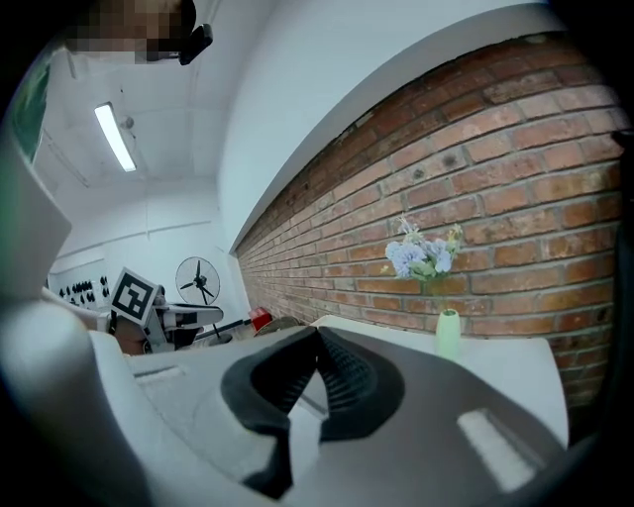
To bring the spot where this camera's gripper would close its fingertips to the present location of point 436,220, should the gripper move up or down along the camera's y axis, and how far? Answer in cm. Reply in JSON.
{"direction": "up", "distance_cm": 13.3}

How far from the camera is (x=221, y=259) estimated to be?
2.515 metres

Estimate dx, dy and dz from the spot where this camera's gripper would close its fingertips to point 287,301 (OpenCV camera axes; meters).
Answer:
(-0.224, 0.320, 0.987)

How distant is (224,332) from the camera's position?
2.289 m

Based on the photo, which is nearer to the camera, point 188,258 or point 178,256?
point 188,258

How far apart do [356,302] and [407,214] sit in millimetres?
376

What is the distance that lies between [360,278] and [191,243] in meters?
3.016

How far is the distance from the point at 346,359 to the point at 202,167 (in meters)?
3.590

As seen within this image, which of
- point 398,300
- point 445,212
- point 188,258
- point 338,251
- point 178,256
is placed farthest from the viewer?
point 178,256

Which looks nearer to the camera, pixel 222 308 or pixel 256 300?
pixel 256 300

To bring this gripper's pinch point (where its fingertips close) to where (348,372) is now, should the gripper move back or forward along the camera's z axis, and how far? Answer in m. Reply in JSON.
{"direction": "back", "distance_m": 0.036}

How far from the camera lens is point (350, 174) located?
0.481m

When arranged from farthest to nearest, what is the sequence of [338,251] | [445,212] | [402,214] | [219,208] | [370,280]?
[219,208], [338,251], [370,280], [402,214], [445,212]

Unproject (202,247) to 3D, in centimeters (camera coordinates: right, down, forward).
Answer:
(-212.9, -9.9, 236.0)

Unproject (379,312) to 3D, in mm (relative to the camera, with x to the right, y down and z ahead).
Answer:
(219, 214, 491)

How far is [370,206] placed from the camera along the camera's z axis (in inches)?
17.67

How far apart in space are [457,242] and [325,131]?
0.467 metres

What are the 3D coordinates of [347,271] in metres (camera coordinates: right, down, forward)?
(0.114, 0.076, 0.579)

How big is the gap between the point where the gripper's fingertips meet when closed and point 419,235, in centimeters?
27.0

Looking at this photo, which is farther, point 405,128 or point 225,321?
point 225,321

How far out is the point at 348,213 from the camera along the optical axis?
0.525 m

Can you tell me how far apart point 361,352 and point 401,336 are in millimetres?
459

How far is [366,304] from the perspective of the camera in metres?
0.532

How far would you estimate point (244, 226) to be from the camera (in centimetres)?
121.0

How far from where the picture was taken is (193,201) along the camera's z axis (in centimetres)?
233.3

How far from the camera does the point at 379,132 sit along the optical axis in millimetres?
361

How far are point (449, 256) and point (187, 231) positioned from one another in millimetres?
3349
